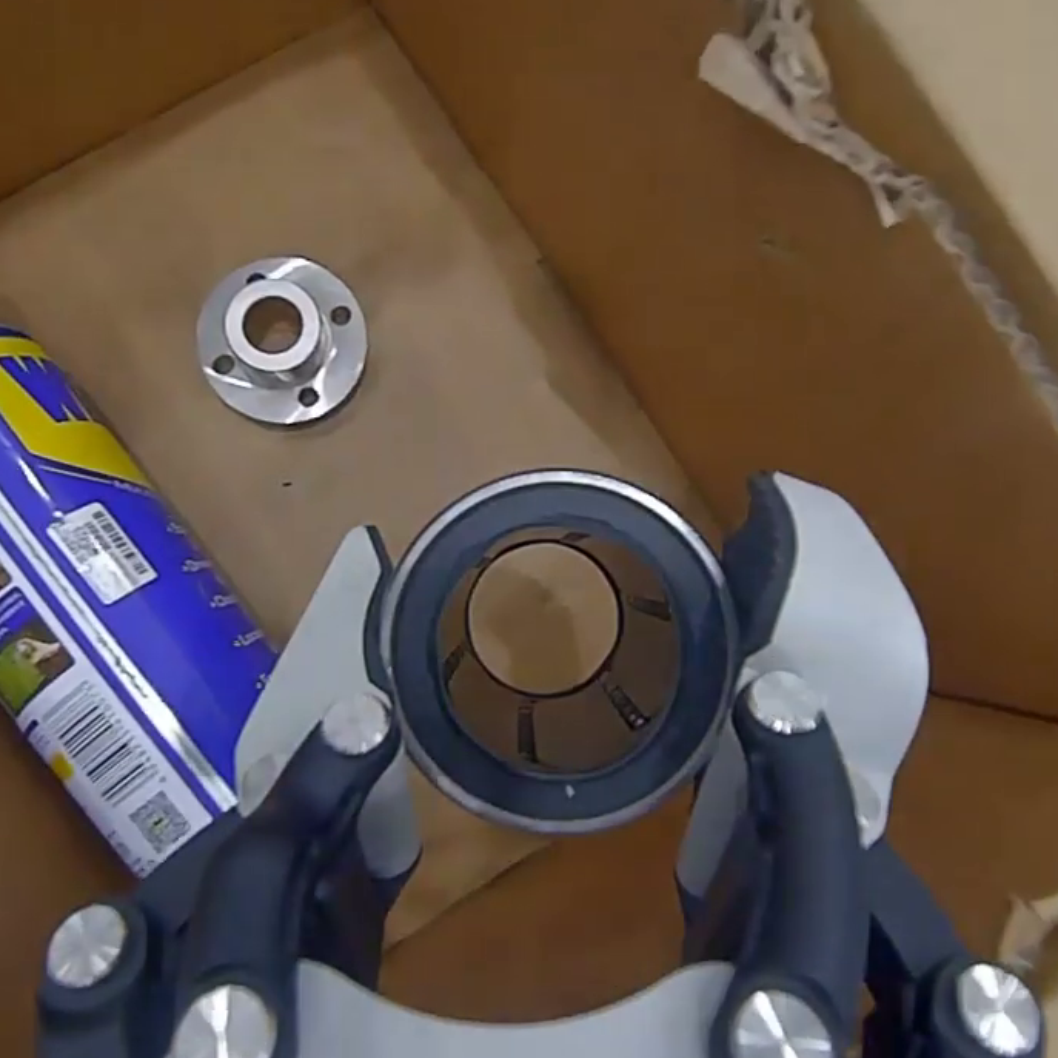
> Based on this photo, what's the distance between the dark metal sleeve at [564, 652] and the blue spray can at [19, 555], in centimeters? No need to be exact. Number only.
16
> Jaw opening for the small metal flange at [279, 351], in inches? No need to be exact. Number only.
2
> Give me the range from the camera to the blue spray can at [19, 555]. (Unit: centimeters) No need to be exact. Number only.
18
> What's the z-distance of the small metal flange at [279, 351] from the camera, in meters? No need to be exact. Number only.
0.25
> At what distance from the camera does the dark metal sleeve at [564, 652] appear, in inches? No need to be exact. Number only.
10
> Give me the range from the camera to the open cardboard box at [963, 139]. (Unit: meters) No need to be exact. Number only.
0.11
